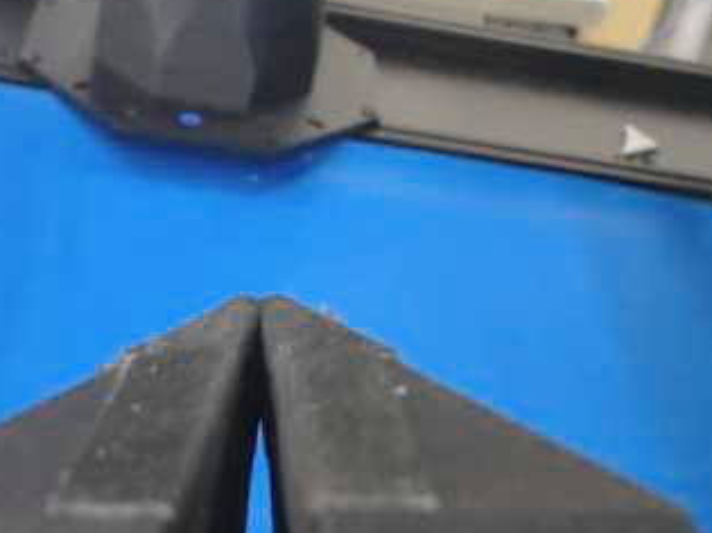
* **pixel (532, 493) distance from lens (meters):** 0.093
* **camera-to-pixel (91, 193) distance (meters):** 0.715
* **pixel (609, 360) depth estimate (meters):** 0.695
